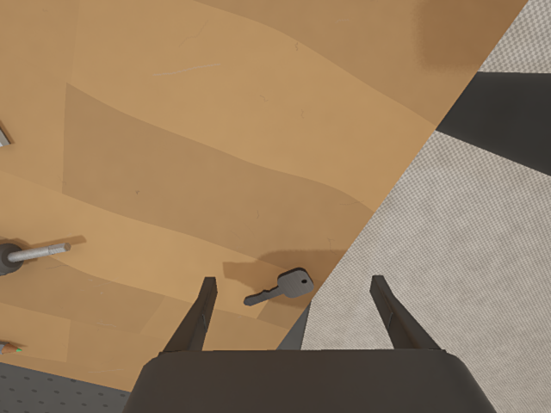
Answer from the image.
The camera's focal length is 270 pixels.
The point at (251, 340) appears at a camera distance of 215 mm.
The key located at (285, 286) appears at a camera distance of 183 mm.
The point at (319, 329) appears at a camera distance of 1300 mm.
The point at (448, 278) appears at a camera distance of 1146 mm.
The point at (525, 239) appears at a camera distance of 1051 mm.
The point at (238, 265) appears at a camera distance of 179 mm.
